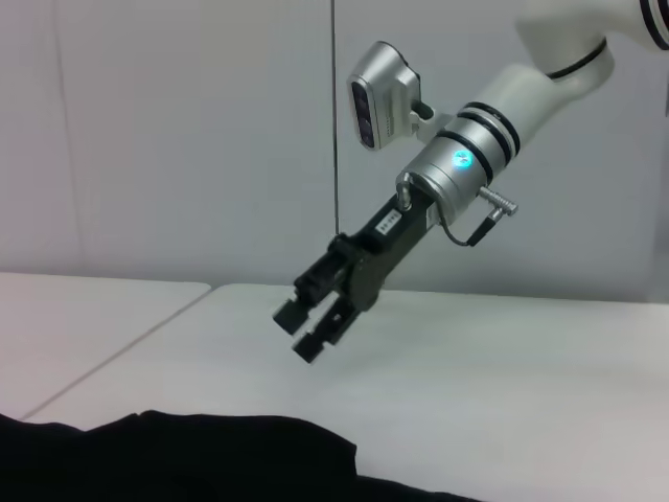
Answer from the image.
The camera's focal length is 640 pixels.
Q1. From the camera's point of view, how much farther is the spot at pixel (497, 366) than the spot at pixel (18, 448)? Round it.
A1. About 0.12 m

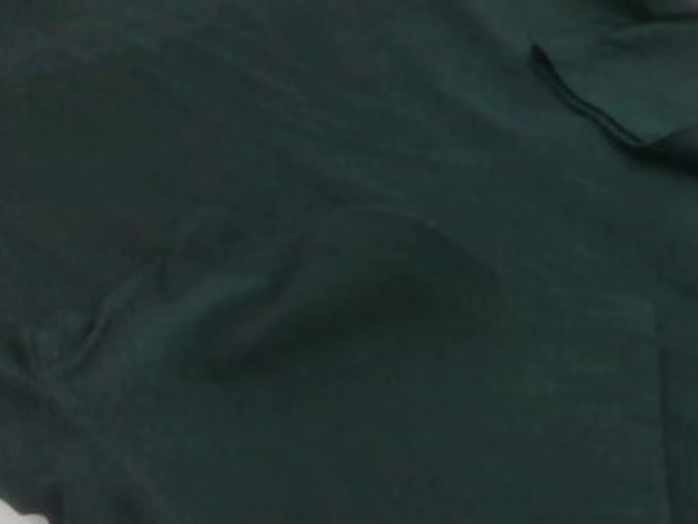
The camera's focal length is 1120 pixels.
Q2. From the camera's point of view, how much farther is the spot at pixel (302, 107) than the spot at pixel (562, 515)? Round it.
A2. About 0.19 m

